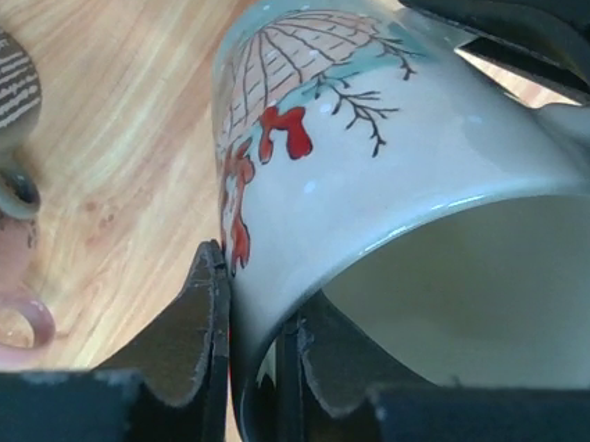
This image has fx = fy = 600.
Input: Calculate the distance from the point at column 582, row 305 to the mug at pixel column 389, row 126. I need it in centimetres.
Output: 7.5 centimetres.
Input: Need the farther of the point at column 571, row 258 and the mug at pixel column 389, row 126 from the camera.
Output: The point at column 571, row 258.
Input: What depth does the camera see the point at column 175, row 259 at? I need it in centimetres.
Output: 31.4 centimetres.
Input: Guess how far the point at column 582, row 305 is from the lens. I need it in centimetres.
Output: 14.7 centimetres.
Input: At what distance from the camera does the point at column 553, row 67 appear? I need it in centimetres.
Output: 14.0 centimetres.
